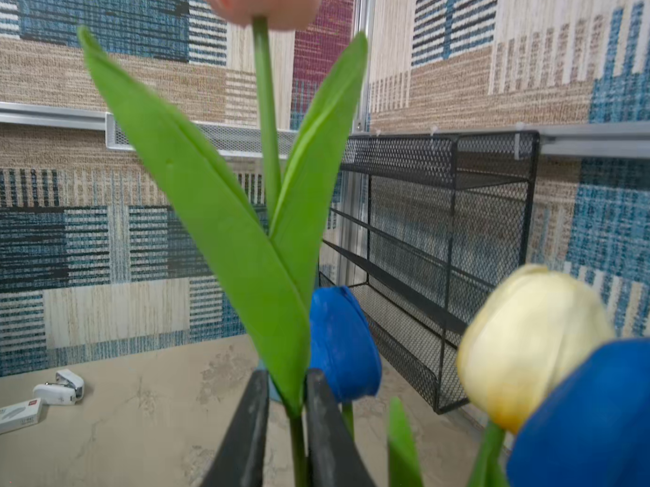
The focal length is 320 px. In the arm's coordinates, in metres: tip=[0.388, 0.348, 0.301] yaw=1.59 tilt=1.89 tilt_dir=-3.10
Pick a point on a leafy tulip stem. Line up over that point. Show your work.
Leafy tulip stem: at (260, 24)
Going straight down, the gripper lands at: (284, 390)
Gap right in the picture ≈ -0.013 m
Gap up in the picture ≈ 0.009 m
Picture right, in the arm's axes = (cos(yaw), sin(yaw)) = (cos(1.59), sin(1.59)) = (-0.019, 1.000)
Picture up, in the arm's axes = (-sin(yaw), cos(yaw)) = (-1.000, -0.019)
Move = gap right · picture right + gap up · picture up = -0.013 · (-0.019, 1.000) + 0.009 · (-1.000, -0.019) = (-0.009, -0.013) m
Target = tip + move = (0.388, 0.348) + (-0.009, -0.013) = (0.379, 0.335) m
Distance to move = √((-0.009)² + (-0.013)²) = 0.016 m
Lined up before moving (within 0.02 m)? 0.016 < 0.02, so yes
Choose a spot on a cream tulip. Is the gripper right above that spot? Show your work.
Cream tulip: at (540, 325)
Going straight down, the gripper lands at: (284, 390)
Gap right in the picture ≈ 0.063 m
Gap up in the picture ≈ -0.011 m, ignoring height (the point only appears above the landing spot because of the viewpoint)
Picture right, in the arm's axes = (cos(yaw), sin(yaw)) = (cos(1.59), sin(1.59)) = (-0.019, 1.000)
Picture up, in the arm's axes = (-sin(yaw), cos(yaw)) = (-1.000, -0.019)
Move = gap right · picture right + gap up · picture up = 0.063 · (-0.019, 1.000) + (-0.011) · (-1.000, -0.019) = (0.010, 0.063) m
Target = tip + move = (0.388, 0.348) + (0.010, 0.063) = (0.398, 0.411) m
Distance to move = √(0.010² + 0.063²) = 0.064 m
Lined up (within 0.02 m)? 0.064 ≥ 0.02, so no
